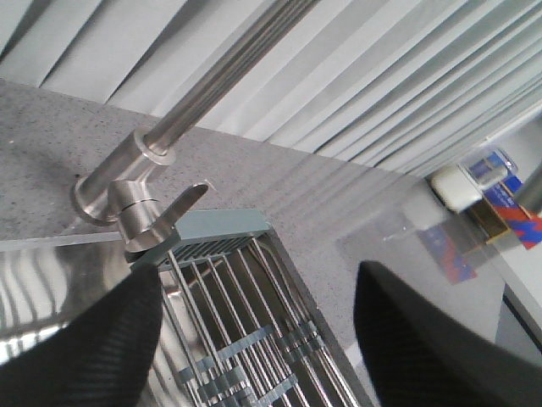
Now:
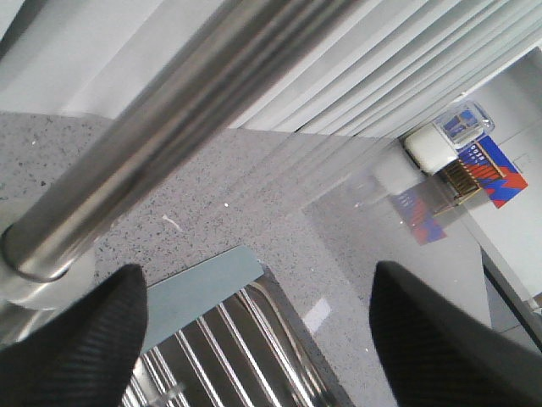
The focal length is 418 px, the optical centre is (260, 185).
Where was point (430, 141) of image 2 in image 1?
[455, 180]
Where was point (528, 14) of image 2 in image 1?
[521, 65]
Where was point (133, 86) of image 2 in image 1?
hidden
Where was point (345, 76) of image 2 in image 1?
[348, 107]
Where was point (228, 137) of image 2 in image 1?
[257, 148]
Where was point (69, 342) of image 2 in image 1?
on the gripper
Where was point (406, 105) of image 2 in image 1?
[419, 141]
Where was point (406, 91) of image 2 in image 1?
[412, 126]
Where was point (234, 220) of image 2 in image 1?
[256, 199]
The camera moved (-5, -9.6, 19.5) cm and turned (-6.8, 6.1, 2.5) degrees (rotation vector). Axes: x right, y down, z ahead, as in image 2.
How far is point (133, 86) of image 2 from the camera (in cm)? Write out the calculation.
In image 1: hidden, so can't triangulate
Depth ≈ 38.7 cm
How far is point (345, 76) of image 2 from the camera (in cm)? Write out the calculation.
In image 1: (348, 107)
Lens distortion: small
With the camera's turn undone = (348, 107) rotated by (6.8, -6.1, -2.5) degrees = (300, 53)
Shift in x = 300 - 345 = -45 px
Pixels from centre = 300 - 260 = 40 px
Depth = (focal length × move right - pixels from centre × move ahead) / shift = (418 × (-5) - 40 × 19.5) / (-45) = (-2090 - 780) / (-45) = -2870 / (-45) = 63.8 cm
